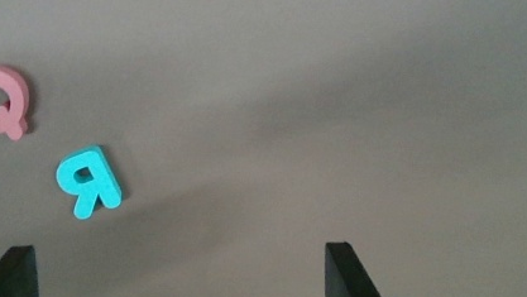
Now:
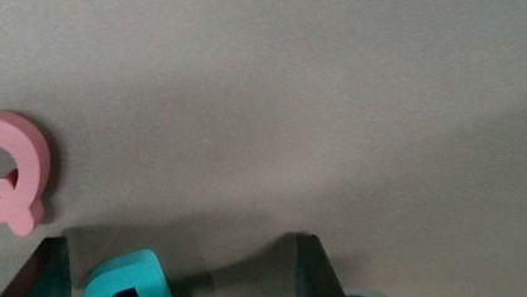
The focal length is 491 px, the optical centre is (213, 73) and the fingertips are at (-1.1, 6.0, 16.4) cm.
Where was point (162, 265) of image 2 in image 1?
[105, 152]
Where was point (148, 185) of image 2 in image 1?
[93, 104]
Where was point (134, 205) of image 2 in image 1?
[85, 117]
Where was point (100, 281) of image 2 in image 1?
[66, 163]
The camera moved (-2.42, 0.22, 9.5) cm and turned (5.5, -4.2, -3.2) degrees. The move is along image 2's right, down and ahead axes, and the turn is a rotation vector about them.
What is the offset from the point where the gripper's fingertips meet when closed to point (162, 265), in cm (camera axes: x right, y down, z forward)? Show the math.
Same point in image 1: (105, 152)
Lens distortion: small
With the camera's turn undone = (105, 152) rotated by (-5.5, 4.2, 3.2) degrees = (135, 195)
Parallax in y = 195 − 265 = -70 px
Pixels from centre = 195 − 73 = 122 px
Depth = (focal length × move down − pixels from centre × move ahead) ÷ parallax = (491 × 0.22 − 122 × 9.5) ÷ (-70) = (108.02 − 1159) ÷ (-70) = -1050.98 ÷ (-70) = 15.0 cm
Right of the camera = (x − centre x) × depth ÷ focal length = (162 − 213) × 15.0 ÷ 491 = -1.6 cm
Down from the camera = (y − centre y) × depth ÷ focal length = (265 − 73) × 15.0 ÷ 491 = 5.9 cm
Offset = (right, down, depth) − fingertips = (-1.6, 5.9, 15.0) − (-1.1, 6.0, 16.4) = (-0.5, -0.1, -1.4) cm
Between the fingers? yes
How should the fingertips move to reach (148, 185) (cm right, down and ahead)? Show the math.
Same point in image 1: (93, 104)
Lens distortion: small
With the camera's turn undone = (93, 104) rotated by (-5.5, 4.2, 3.2) degrees = (127, 145)
Parallax in y = 145 − 185 = -40 px
Pixels from centre = 145 − 73 = 72 px
Depth = (focal length × move down − pixels from centre × move ahead) ÷ parallax = (491 × 0.22 − 72 × 9.5) ÷ (-40) = (108.02 − 684) ÷ (-40) = -575.98 ÷ (-40) = 14.4 cm
Right of the camera = (x − centre x) × depth ÷ focal length = (148 − 213) × 14.4 ÷ 491 = -1.9 cm
Down from the camera = (y − centre y) × depth ÷ focal length = (185 − 73) × 14.4 ÷ 491 = 3.3 cm
Offset = (right, down, depth) − fingertips = (-1.9, 3.3, 14.4) − (-1.1, 6.0, 16.4) = (-0.8, -2.7, -2.0) cm
Between the fingers? no
